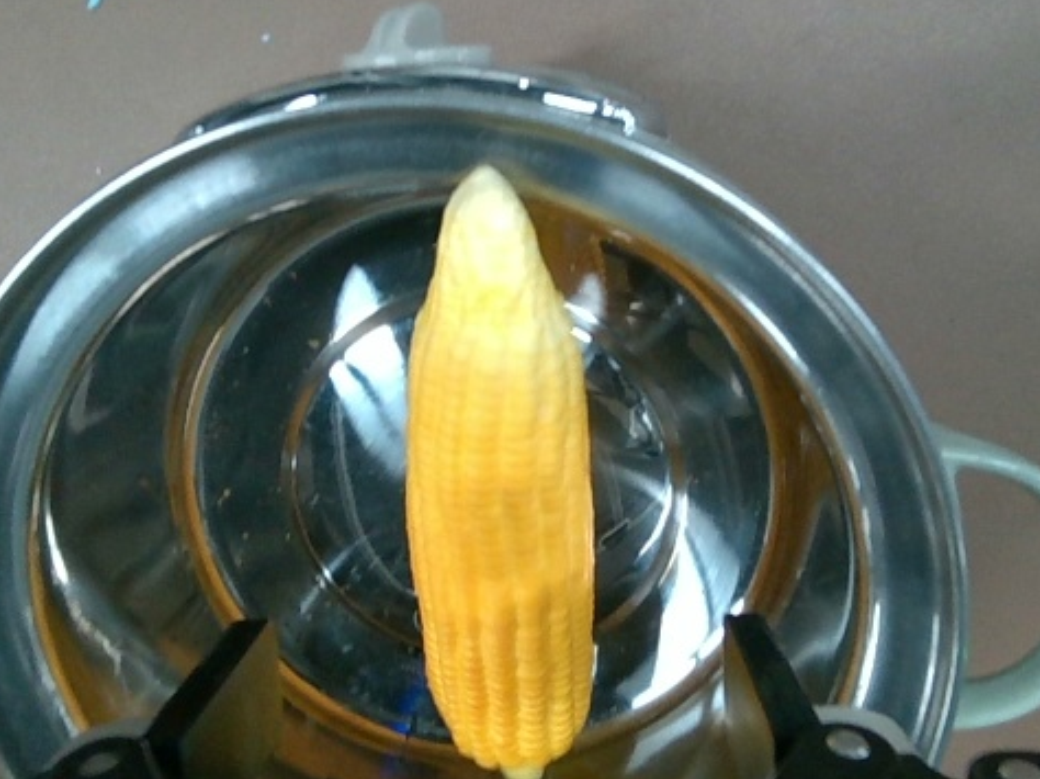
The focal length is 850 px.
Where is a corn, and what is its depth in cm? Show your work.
Position in the image: (496, 501)
Opposite edges: (407, 477), (591, 471)
Size in pixels = √((591 − 407)² + (477 − 471)²) = 184 px
Physical size ≈ 3.9 cm
Depth = focal length × physical size / size in pixels = 850 × 3.9 / 184 = 18.0 cm
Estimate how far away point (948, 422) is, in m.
0.304
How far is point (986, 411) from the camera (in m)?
0.304
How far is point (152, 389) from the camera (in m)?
0.210
